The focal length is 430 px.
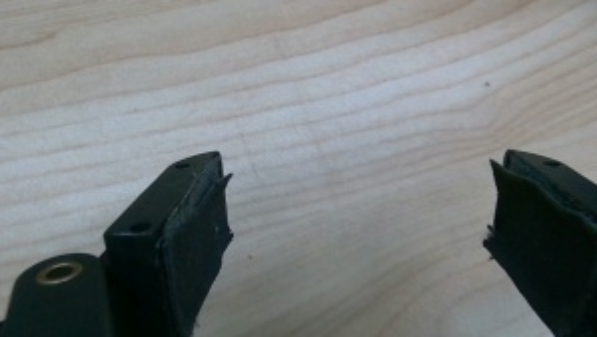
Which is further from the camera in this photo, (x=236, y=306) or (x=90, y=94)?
(x=90, y=94)

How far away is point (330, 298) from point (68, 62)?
10.8 centimetres

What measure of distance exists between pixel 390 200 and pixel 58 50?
0.113 meters

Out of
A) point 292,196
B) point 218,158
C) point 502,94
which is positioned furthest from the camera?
point 502,94

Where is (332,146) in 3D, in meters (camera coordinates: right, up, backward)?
(0.011, 0.007, -0.135)

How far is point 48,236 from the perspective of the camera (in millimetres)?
118

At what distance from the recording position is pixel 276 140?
0.134 meters

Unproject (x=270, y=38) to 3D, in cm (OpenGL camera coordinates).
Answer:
(-0.9, 4.4, -15.1)

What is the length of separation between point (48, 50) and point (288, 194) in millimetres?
88

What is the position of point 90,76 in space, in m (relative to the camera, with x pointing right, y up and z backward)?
(-0.063, 0.028, -0.139)

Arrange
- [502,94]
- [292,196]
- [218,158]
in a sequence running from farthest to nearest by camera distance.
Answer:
[502,94]
[292,196]
[218,158]

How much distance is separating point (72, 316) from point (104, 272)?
0.011 meters

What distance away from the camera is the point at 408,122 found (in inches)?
5.52

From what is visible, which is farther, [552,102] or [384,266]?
[552,102]

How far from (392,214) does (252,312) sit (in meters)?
0.049

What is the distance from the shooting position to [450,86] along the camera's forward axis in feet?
0.484

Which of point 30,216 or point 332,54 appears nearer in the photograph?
point 30,216

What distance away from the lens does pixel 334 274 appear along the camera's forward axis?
0.386ft

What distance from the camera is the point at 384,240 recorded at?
12.3 cm

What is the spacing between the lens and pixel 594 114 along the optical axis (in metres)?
0.147

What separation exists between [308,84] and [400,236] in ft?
0.189

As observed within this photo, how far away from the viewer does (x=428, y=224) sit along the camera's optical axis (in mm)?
126

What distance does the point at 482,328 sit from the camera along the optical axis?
0.371 feet
